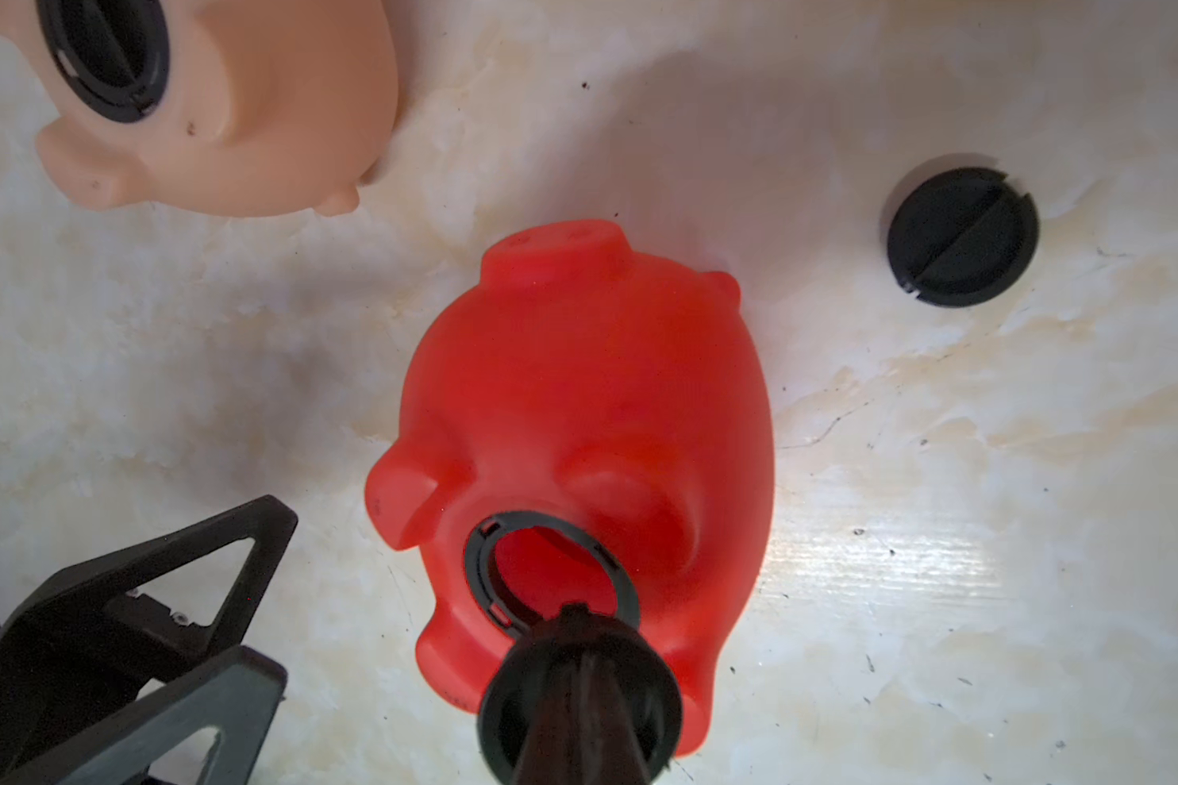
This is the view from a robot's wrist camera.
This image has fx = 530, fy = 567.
Question: Could you tell me whether the loose plug at 962,236 would fit into a gap 2.3 cm wide?
Answer: nope

Question: Depth to the peach-pink piggy bank at 266,91, please. In centimetres, please. Tell me briefly.
Answer: Somewhere near 14.3 cm.

Question: Which sits closer to the camera, the loose plug at 962,236 or the red piggy bank at 580,386, in this frame? Answer in a sentence.
Answer: The red piggy bank is the nearer one.

